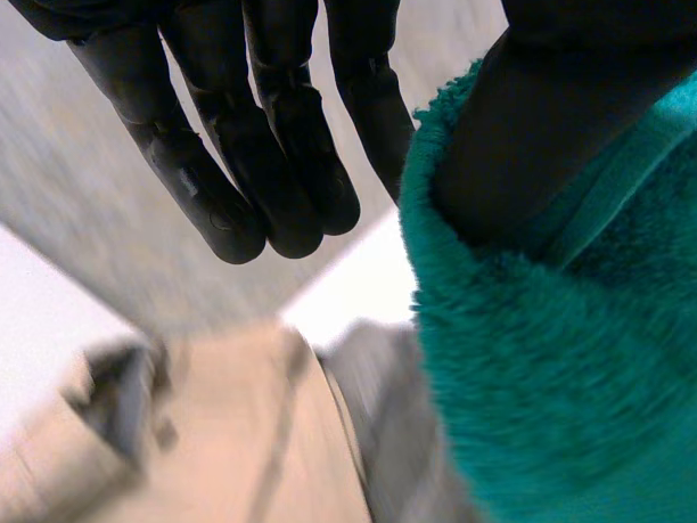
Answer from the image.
Given the surface at (347,504) and the surface at (391,356), return the one closer to the camera.
Answer:
surface at (347,504)
nearer the camera? the surface at (83,150) or the surface at (488,38)
Answer:
surface at (83,150)
In terms of distance from the camera, does the surface at (295,497) exceed the surface at (353,356)?
Answer:
Nope
Can you tell how far the surface at (339,270) is from the camera? I need it in cm. Just the number.
Answer:
66.8
What's the as-the-crow-flies distance from the surface at (83,150) to the surface at (347,504)? I need it in cm. Just the number.
Answer:
54.6
